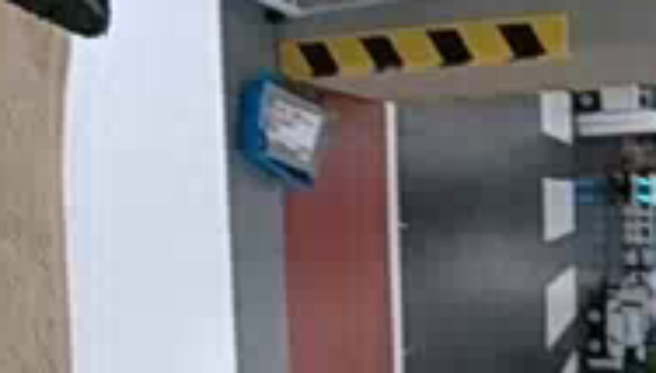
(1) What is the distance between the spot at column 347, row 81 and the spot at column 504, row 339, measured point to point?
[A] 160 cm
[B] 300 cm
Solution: [B] 300 cm
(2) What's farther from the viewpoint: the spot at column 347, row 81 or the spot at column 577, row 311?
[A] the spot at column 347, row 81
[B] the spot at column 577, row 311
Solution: [B] the spot at column 577, row 311
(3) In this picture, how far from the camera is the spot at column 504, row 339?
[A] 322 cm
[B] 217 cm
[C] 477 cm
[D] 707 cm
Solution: [C] 477 cm
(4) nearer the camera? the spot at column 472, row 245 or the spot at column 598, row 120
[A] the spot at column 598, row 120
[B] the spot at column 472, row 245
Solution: [B] the spot at column 472, row 245
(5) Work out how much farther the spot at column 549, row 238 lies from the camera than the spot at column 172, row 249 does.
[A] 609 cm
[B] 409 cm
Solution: [A] 609 cm
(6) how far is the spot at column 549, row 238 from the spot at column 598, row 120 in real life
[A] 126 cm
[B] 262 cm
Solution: [B] 262 cm
